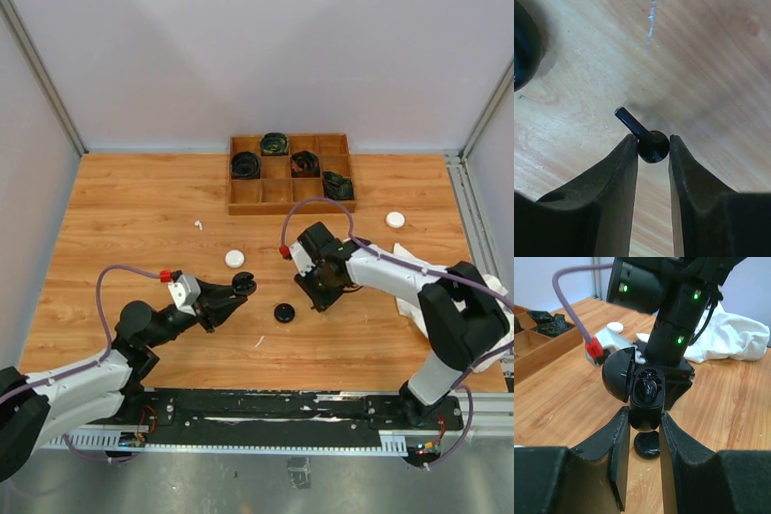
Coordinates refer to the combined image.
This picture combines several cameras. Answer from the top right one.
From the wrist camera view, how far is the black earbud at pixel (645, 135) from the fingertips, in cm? About 0.7 centimetres
